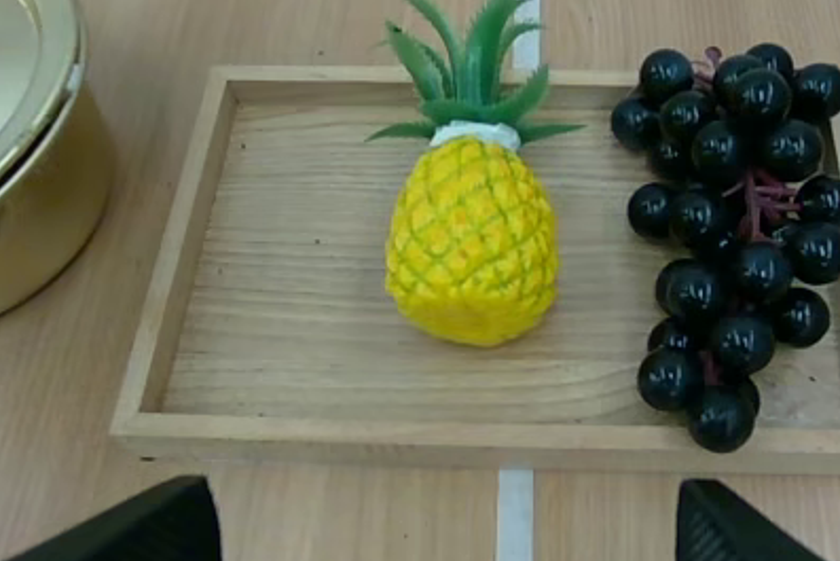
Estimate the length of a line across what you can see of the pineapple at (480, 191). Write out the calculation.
Physical span ≈ 11.0 cm
Edge pixels: (467, 33), (493, 343)
Span in pixels = √((493 − 467)² + (343 − 33)²) = 311 px
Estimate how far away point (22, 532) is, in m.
0.275
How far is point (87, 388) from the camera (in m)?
0.299
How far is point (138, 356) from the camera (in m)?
0.279
